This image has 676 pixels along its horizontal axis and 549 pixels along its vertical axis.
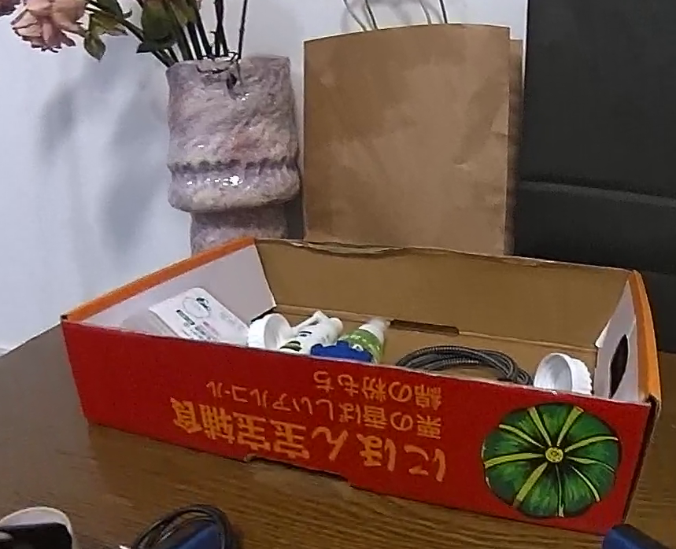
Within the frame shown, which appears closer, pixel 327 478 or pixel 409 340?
pixel 327 478

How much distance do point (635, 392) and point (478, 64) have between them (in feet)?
1.180

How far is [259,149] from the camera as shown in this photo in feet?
1.800

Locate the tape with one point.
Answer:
[31, 517]

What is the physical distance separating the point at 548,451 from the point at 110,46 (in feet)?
2.418

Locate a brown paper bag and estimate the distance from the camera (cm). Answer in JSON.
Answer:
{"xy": [404, 136], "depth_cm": 53.2}

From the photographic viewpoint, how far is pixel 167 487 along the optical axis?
0.935 ft

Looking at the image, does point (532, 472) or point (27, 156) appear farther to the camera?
point (27, 156)

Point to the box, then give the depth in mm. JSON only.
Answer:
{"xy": [365, 428], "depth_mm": 262}

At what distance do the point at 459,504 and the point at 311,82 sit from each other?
1.503ft

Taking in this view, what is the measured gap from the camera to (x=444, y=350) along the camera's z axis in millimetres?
404

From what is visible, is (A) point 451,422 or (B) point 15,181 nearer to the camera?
(A) point 451,422

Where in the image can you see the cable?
[229, 542]

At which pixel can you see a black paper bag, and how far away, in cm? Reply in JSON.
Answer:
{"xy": [672, 160], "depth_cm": 40.6}

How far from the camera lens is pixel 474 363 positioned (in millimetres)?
402

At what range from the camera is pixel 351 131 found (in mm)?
561

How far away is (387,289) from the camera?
495 mm

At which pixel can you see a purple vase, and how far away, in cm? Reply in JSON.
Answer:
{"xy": [230, 145], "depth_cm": 53.8}

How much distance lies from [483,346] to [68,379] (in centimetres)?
33.3

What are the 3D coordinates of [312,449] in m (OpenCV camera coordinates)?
(-0.013, 0.085, 0.279)

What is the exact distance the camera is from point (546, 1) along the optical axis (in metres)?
0.419

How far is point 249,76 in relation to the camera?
529 mm

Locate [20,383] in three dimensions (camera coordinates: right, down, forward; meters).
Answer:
(-0.266, 0.076, 0.429)
